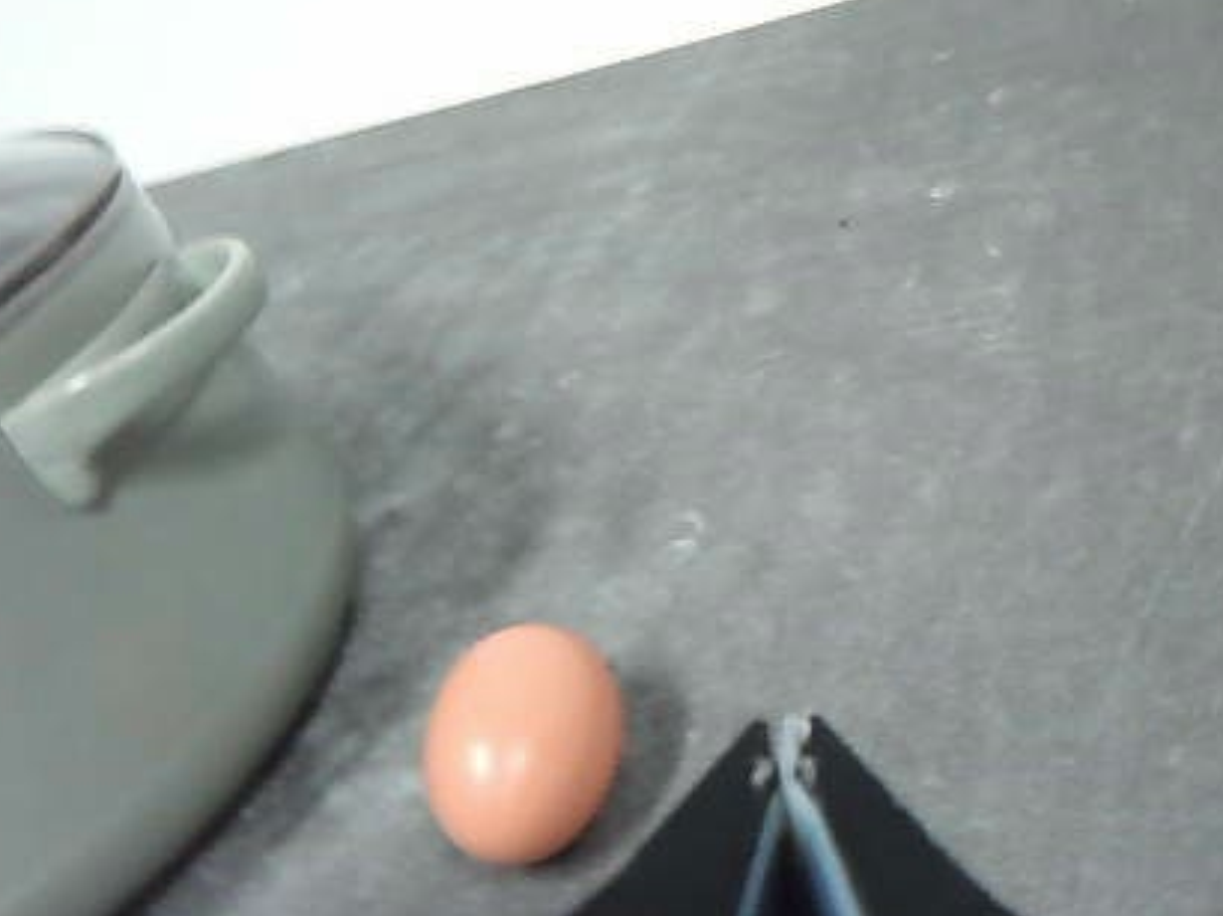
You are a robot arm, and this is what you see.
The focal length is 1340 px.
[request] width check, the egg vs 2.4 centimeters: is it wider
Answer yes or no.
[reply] Yes.
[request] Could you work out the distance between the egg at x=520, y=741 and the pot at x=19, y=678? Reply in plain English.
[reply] It's about 10.3 centimeters.
